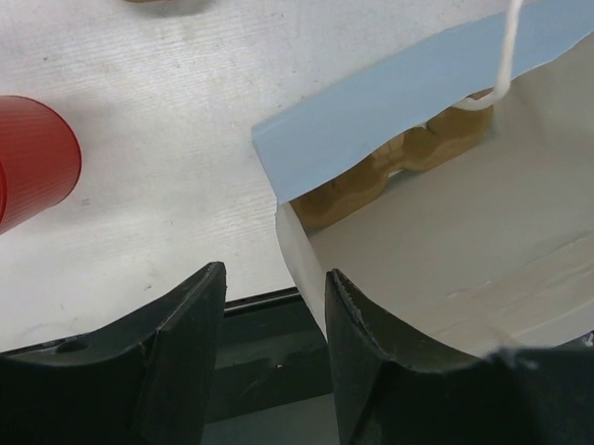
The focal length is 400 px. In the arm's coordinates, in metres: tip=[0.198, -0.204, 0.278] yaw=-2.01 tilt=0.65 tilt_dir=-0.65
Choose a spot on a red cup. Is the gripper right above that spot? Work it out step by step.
Red cup: pixel (22, 149)
Where the gripper would land: (245, 178)
Offset right in the image ≈ -0.158 m
Offset up in the image ≈ 0.037 m
Image right, in the arm's axes = (cos(yaw), sin(yaw)) = (cos(-2.01), sin(-2.01)) = (-0.425, -0.905)
Image up, in the arm's axes = (-sin(yaw), cos(yaw)) = (0.905, -0.425)
Move = offset right * image right + offset up * image up = -0.158 * (-0.425, -0.905) + 0.037 * (0.905, -0.425) = (0.101, 0.127) m
Goal = tip + move = (0.198, -0.204) + (0.101, 0.127) = (0.299, -0.077) m
Distance to move = sqrt(0.101^2 + 0.127^2) = 0.162 m
Lined up (within 0.02 m)? 0.162 >= 0.02, so no
